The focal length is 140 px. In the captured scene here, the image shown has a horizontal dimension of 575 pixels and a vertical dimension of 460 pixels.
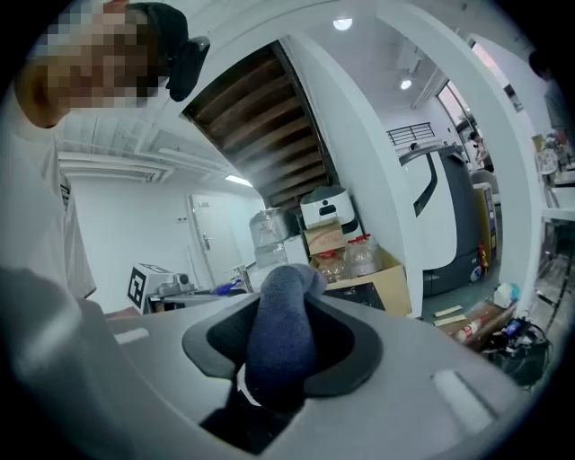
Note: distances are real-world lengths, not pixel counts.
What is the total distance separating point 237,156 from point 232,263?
2.272 m

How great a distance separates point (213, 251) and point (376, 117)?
10.043ft

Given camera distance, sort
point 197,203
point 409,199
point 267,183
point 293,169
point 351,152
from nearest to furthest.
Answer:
1. point 409,199
2. point 351,152
3. point 293,169
4. point 267,183
5. point 197,203

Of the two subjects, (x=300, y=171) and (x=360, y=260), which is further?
(x=300, y=171)

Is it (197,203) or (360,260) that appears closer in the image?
(360,260)

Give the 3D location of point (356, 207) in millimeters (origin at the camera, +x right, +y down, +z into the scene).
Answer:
(837, -221, 1479)

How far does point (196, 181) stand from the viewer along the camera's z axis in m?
2.604

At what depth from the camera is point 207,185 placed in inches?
112.84

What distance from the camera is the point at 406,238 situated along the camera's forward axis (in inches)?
20.01

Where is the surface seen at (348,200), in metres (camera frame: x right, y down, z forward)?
(0.630, -0.251, 1.271)

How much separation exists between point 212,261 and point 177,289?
273.0 cm

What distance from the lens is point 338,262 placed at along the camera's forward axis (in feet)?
3.259

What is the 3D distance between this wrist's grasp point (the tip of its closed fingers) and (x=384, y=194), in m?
0.751

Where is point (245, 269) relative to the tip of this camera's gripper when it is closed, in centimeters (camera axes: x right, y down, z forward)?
(-16.6, 14.2, 46.4)

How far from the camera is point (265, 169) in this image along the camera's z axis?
2104 millimetres

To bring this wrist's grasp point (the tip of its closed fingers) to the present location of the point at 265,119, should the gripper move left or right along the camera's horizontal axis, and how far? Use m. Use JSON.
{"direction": "left", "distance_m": 0.227}

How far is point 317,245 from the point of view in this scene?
1.110 m

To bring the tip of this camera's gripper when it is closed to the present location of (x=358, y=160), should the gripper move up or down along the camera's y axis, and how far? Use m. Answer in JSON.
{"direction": "up", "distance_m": 0.509}

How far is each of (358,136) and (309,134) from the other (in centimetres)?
125.6

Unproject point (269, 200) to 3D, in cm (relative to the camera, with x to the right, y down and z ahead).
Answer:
(-32.1, -50.8, 269.8)

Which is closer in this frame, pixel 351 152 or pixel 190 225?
pixel 351 152

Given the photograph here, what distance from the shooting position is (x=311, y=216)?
135.9 centimetres

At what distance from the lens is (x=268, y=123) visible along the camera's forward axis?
1432 mm

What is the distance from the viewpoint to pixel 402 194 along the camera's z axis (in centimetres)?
49.7

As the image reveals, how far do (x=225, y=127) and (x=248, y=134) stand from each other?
12.22 inches

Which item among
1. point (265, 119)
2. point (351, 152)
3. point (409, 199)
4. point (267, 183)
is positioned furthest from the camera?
point (267, 183)

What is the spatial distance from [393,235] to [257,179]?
6.973 ft
